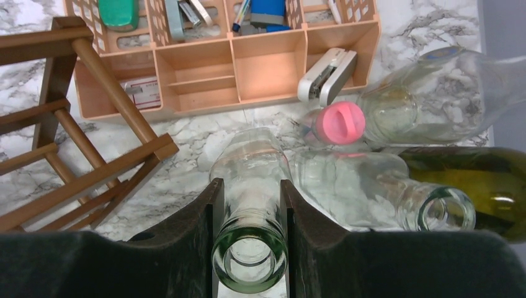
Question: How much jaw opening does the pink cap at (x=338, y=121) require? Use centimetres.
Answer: approx. 4.6 centimetres

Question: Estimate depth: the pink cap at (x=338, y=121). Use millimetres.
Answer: approx. 249 millimetres

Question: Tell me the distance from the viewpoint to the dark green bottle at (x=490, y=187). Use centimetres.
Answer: approx. 18.8 centimetres

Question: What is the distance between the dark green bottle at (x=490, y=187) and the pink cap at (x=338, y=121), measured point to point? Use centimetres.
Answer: approx. 12.2 centimetres

